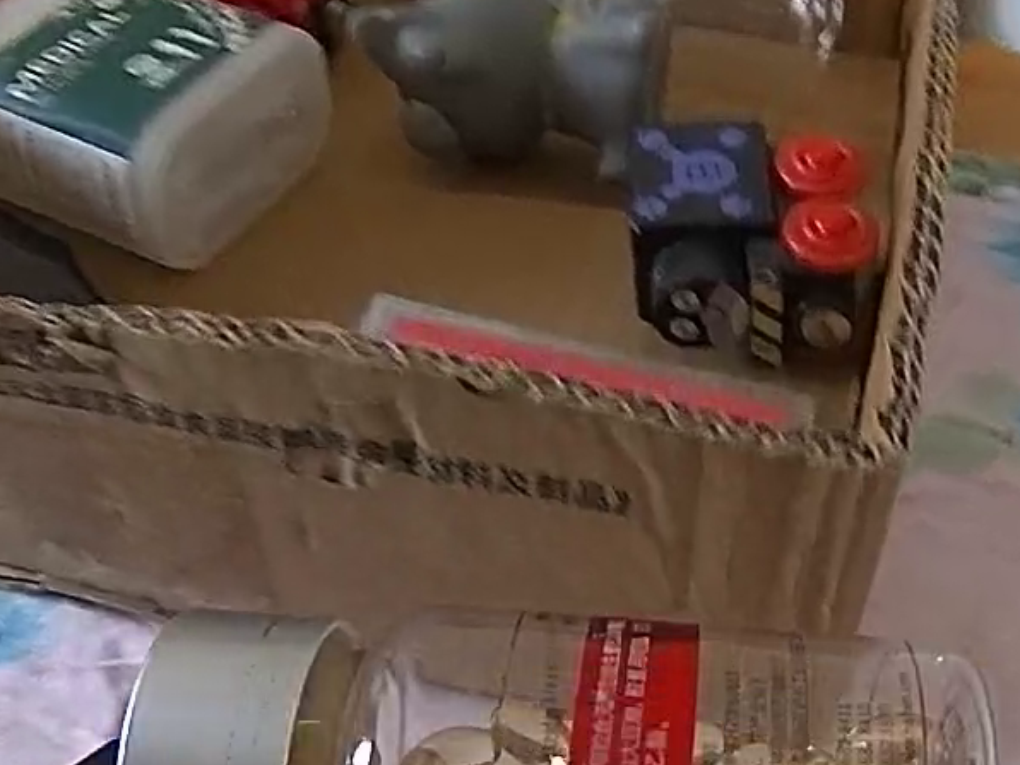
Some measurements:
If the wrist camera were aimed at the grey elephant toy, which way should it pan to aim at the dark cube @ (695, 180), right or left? right
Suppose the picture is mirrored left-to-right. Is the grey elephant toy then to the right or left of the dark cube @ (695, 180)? right
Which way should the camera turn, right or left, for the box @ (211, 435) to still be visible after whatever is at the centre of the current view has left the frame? left
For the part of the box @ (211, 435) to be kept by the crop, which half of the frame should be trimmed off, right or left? right
